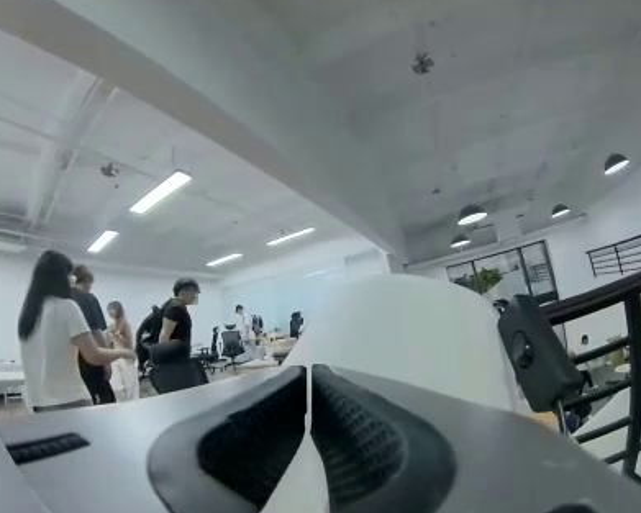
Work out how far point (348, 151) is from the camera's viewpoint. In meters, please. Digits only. 3.18
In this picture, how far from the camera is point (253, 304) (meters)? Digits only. 6.28
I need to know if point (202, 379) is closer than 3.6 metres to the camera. yes
